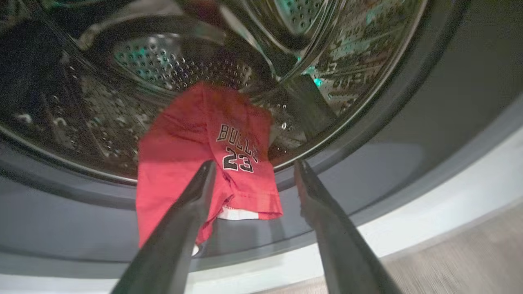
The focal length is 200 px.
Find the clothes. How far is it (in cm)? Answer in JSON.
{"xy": [184, 143], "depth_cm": 21.0}
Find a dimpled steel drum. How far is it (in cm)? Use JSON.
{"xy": [184, 69], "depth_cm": 41.4}
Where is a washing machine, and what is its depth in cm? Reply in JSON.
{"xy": [450, 187], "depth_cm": 16.3}
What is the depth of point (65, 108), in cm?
27.9
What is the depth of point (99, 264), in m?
0.148
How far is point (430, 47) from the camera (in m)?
0.120
